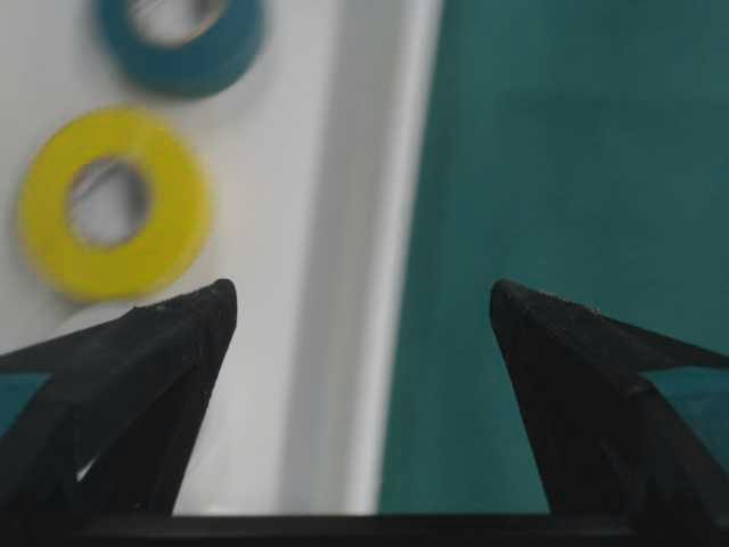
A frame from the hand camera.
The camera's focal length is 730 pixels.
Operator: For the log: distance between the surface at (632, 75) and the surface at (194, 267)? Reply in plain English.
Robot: It's about 20.6 cm.
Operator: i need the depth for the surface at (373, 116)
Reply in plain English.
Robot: 29.6 cm, roughly.
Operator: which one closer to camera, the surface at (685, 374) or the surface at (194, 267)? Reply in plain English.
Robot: The surface at (685, 374) is the nearer one.
